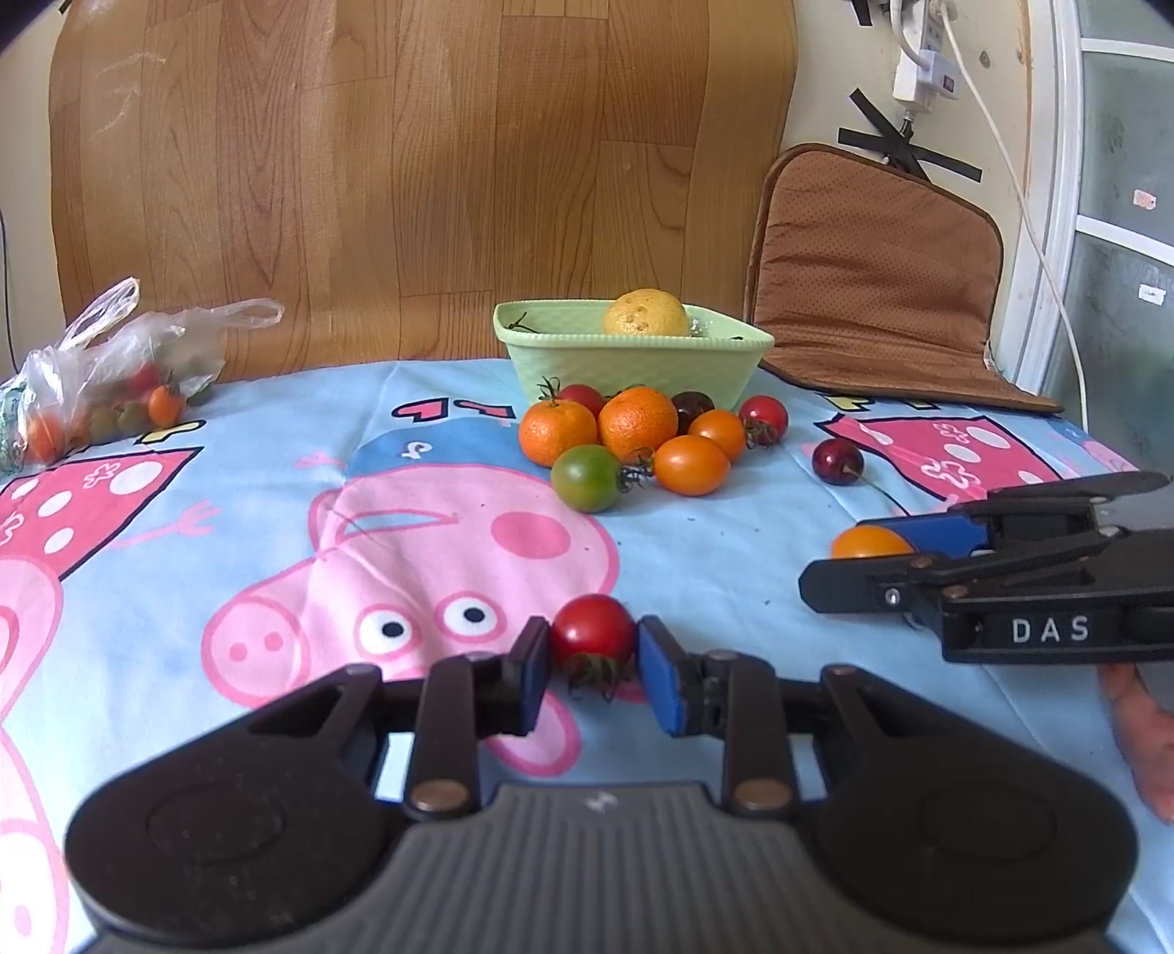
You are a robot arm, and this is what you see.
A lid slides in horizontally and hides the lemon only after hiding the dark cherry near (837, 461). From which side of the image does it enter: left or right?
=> right
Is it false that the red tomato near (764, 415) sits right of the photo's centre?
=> no
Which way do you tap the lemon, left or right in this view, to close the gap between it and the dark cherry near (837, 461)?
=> right
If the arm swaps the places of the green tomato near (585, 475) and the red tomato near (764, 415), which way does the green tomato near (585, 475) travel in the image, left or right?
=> right
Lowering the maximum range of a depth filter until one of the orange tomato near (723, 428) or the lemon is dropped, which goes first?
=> the lemon
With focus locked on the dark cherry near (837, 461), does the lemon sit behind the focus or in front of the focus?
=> behind the focus
